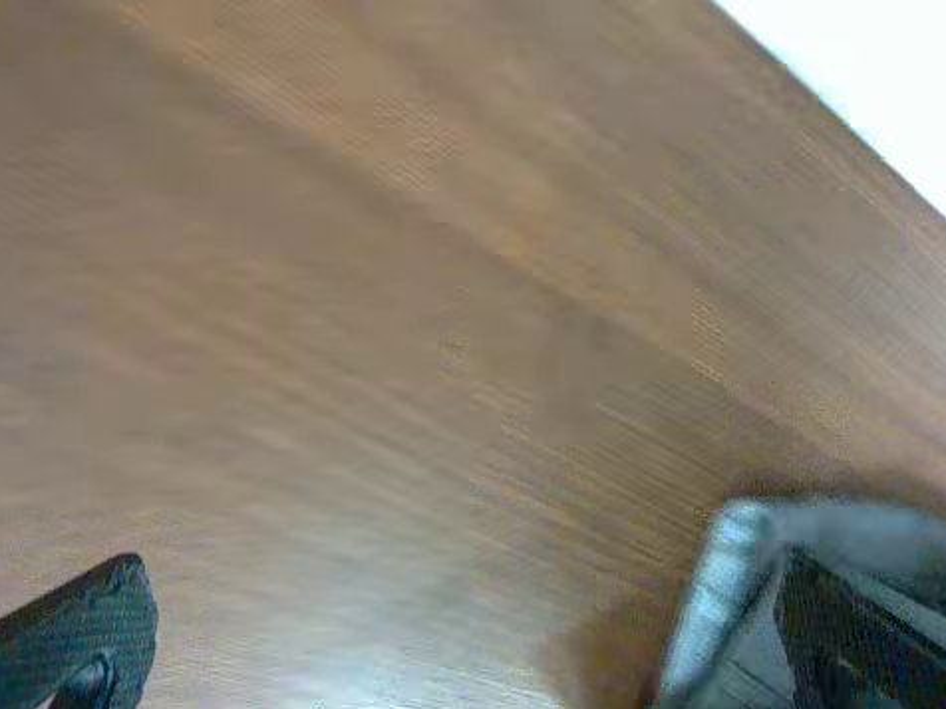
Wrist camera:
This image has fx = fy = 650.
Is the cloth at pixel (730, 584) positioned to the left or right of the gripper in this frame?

For the cloth at pixel (730, 584), it's right.

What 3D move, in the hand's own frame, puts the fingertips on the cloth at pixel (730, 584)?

You'd move 12.5 cm right, 16.1 cm down and 16.0 cm forward.

